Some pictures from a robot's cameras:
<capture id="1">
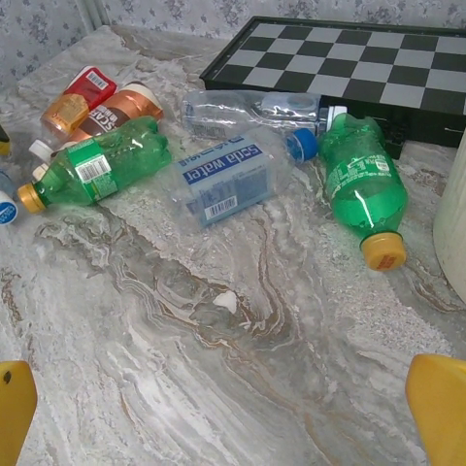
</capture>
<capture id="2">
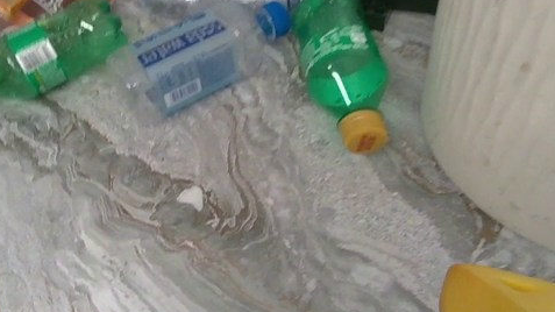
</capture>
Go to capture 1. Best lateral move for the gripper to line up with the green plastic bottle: right.
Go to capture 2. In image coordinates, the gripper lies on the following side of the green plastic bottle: right.
